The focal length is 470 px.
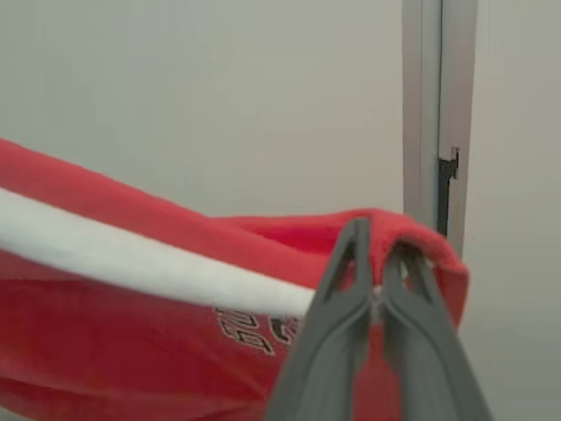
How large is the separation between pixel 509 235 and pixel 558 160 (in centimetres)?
8.9

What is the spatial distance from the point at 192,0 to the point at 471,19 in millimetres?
292

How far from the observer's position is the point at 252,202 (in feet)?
1.87

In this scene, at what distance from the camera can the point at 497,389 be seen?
502mm

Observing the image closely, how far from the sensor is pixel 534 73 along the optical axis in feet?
1.20

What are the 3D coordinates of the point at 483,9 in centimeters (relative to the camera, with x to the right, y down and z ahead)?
(17.3, -17.5, 37.1)

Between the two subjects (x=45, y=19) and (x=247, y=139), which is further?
(x=45, y=19)

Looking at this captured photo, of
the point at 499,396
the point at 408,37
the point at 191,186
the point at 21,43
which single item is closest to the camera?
the point at 408,37

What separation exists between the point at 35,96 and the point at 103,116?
4.52 inches

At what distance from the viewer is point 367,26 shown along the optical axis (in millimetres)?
429

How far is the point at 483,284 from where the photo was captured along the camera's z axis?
46.2 centimetres

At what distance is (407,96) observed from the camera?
0.43 metres

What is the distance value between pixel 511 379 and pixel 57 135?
65.8 centimetres

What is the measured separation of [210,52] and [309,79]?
0.388ft

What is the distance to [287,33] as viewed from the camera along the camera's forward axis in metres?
0.47

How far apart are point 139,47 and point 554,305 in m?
0.54

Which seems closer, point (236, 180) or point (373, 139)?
point (373, 139)

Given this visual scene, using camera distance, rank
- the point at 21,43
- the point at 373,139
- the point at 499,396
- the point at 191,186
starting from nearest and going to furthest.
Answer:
the point at 373,139 → the point at 499,396 → the point at 191,186 → the point at 21,43

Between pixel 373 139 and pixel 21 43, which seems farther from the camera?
pixel 21 43

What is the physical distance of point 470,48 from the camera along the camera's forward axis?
0.39m

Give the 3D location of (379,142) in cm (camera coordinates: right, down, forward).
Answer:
(10.1, -7.0, 46.5)

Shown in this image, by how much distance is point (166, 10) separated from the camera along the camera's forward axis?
1.745 ft

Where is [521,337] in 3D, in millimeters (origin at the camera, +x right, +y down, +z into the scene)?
(260, 139, 462)
